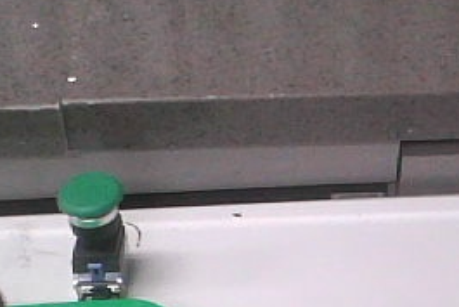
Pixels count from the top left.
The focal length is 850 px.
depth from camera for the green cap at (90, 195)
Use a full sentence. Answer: The green cap at (90, 195) is at a depth of 0.507m.
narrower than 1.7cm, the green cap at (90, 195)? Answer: No
